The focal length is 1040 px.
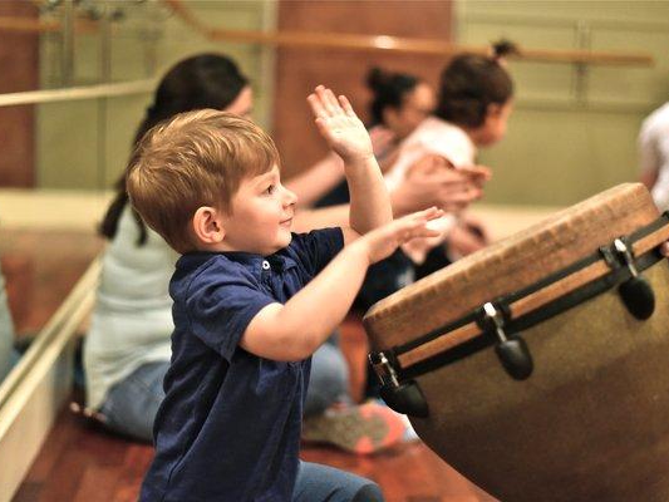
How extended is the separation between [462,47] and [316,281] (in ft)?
15.4

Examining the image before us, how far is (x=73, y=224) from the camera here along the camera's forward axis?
11.9 feet

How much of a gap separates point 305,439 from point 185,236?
128 centimetres

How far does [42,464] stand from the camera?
94.1 inches

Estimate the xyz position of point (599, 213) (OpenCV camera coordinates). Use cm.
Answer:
(33, -5, 129)

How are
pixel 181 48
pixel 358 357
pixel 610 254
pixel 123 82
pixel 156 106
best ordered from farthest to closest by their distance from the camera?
pixel 181 48
pixel 123 82
pixel 358 357
pixel 156 106
pixel 610 254

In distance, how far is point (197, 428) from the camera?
4.70 ft

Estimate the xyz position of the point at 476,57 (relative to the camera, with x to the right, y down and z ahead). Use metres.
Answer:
(0.47, -0.65, 3.48)

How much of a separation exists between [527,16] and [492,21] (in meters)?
0.19

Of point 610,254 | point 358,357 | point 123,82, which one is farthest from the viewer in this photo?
point 123,82

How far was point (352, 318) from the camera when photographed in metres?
3.95

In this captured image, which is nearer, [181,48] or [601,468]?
[601,468]

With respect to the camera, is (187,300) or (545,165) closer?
(187,300)

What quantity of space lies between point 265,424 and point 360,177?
38 cm

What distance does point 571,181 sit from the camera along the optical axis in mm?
5921

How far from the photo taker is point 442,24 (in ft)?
19.0

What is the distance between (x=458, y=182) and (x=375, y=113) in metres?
2.10

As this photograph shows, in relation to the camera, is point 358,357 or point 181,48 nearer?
point 358,357

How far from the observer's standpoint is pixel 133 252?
253 centimetres

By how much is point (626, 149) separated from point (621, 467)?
15.8 ft

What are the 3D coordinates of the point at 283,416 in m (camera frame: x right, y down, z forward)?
(-0.07, 0.22, 1.41)

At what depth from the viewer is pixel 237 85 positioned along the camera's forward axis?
245 cm

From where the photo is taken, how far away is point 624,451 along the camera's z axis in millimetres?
1326
